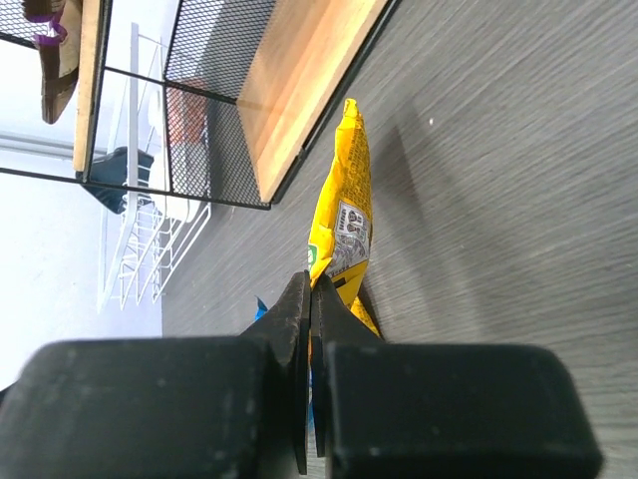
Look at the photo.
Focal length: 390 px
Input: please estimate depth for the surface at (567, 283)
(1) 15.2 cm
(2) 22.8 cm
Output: (1)
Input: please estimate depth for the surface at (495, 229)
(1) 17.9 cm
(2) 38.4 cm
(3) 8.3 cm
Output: (1)
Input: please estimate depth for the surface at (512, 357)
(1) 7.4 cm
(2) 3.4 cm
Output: (2)
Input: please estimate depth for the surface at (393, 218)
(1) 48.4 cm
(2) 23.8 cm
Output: (2)
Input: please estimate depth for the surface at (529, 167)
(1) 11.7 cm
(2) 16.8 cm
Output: (2)
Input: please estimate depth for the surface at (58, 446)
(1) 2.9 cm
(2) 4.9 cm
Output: (1)
